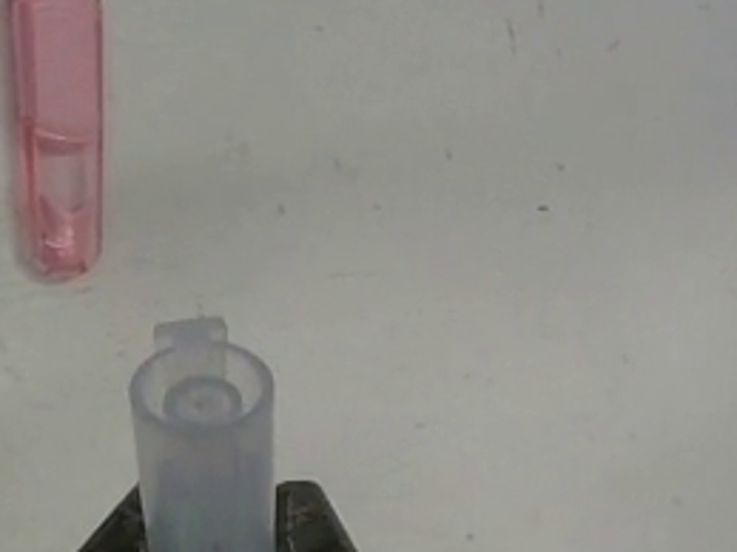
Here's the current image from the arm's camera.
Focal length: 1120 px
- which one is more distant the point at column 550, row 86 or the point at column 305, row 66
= point at column 550, row 86
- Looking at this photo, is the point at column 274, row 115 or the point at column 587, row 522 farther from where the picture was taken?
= point at column 587, row 522
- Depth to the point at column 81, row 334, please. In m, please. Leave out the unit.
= 0.318
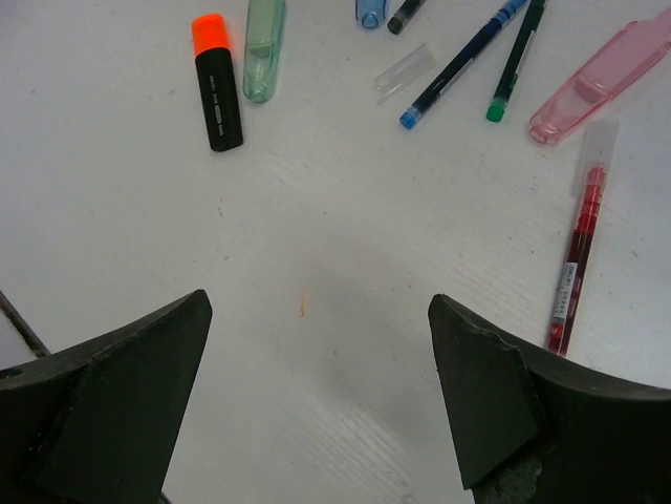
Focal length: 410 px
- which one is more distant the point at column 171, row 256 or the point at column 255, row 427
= point at column 171, row 256
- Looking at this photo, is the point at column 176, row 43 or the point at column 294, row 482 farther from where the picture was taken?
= point at column 176, row 43
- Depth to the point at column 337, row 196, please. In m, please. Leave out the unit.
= 0.261
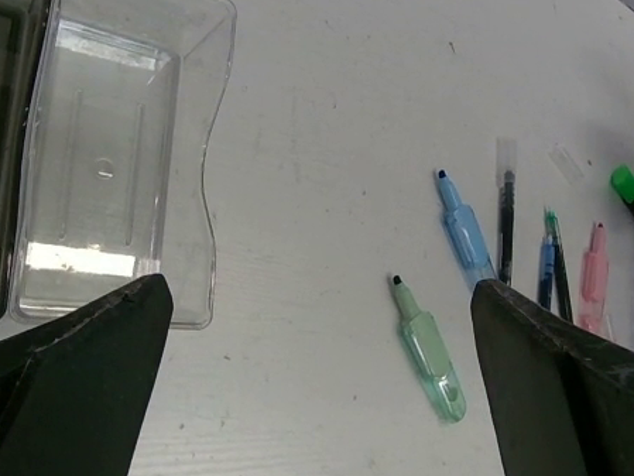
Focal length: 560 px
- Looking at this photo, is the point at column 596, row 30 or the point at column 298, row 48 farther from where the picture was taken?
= point at column 596, row 30
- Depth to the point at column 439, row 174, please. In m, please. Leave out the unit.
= 0.420
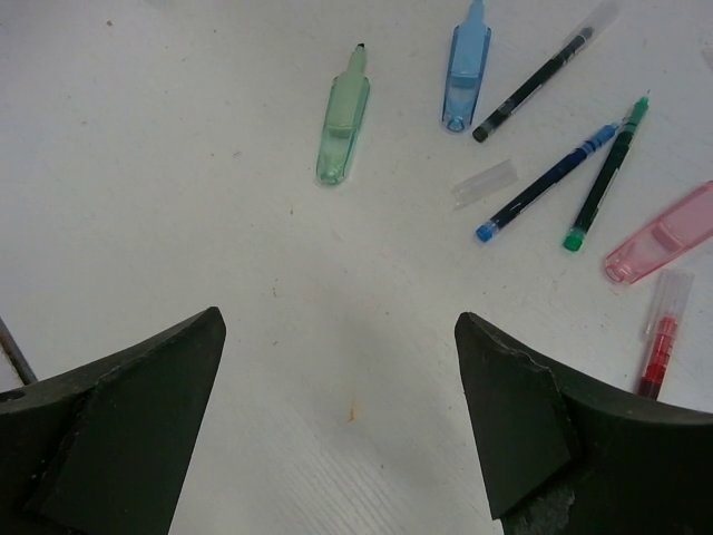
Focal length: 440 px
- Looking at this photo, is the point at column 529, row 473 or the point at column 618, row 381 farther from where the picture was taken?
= point at column 618, row 381
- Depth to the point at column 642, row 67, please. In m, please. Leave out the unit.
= 0.290
